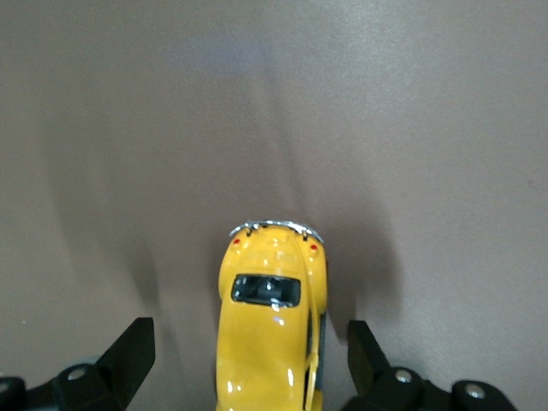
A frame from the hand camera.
In the wrist image, what vertical offset does the yellow car at 272,276 have from the end effector's pointing axis? Give it in cm. Answer: 3.9 cm up
To get my fingers lined up with the yellow car at 272,276, which way and how far do I move sideways? Give it in cm. Answer: 0.9 cm to the right
